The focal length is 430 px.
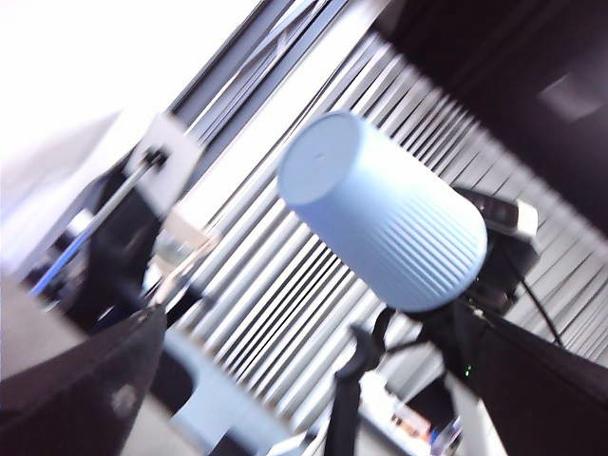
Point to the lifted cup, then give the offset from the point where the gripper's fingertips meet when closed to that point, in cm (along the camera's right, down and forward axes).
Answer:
[384, 222], offset (5.0, -3.1, 16.2)

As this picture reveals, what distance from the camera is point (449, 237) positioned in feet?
0.996

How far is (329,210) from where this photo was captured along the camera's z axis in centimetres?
29.9

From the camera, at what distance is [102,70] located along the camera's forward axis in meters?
1.013

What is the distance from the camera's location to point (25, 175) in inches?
42.33

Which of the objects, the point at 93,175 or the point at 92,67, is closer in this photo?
the point at 92,67

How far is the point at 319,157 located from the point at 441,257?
111 mm

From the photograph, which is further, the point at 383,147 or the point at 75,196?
the point at 75,196

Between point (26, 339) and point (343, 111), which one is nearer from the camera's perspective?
point (343, 111)

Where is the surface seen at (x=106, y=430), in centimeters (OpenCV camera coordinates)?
(-4.7, 4.7, 10.0)

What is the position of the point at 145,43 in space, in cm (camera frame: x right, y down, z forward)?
(-40.5, -45.6, 106.5)

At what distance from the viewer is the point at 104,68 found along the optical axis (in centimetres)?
101.6

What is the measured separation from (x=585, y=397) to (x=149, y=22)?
3.782 ft

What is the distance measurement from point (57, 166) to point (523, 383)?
4.264 ft

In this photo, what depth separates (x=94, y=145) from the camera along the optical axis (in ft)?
4.000

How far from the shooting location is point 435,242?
0.985ft

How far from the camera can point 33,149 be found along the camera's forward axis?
3.376 feet

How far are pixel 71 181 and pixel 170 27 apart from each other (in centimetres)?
53.4
